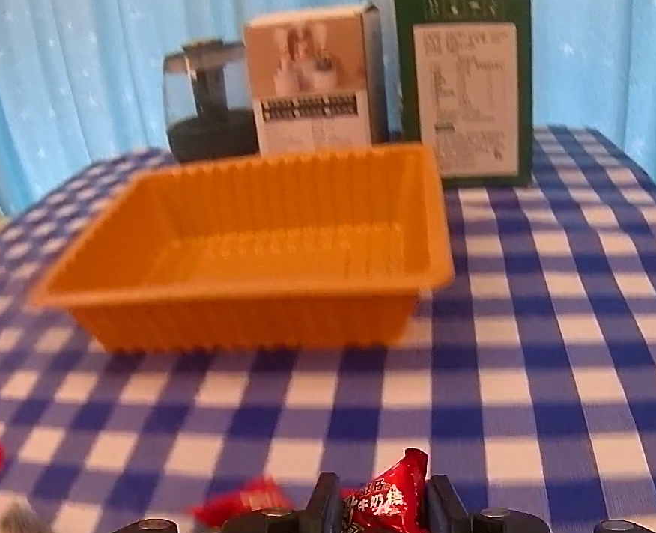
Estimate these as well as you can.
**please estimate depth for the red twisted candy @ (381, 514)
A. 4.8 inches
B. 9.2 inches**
A

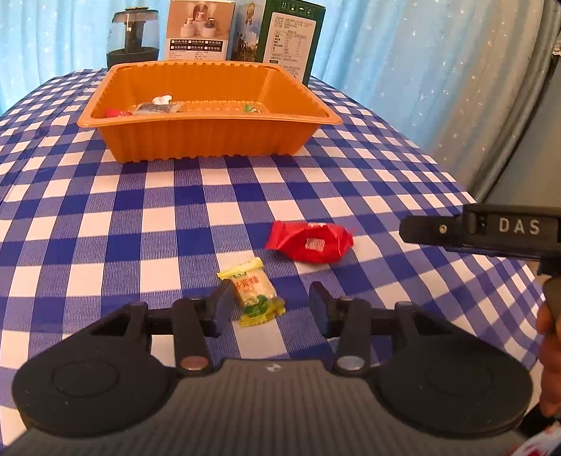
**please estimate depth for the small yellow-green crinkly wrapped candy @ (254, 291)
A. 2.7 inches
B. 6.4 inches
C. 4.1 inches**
B

